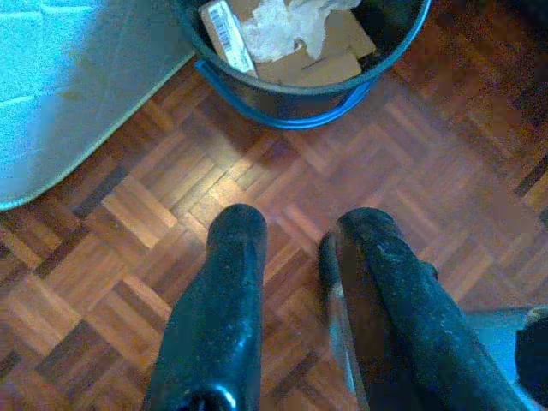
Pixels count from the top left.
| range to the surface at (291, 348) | 64.1 centimeters. |
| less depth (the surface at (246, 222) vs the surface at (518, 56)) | The surface at (246, 222). |
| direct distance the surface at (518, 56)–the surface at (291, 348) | 71.5 centimeters. |
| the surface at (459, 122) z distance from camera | 66.9 centimeters. |
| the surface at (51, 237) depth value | 63.9 centimeters. |
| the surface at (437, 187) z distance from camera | 66.6 centimeters. |
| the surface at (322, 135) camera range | 66.0 centimeters. |
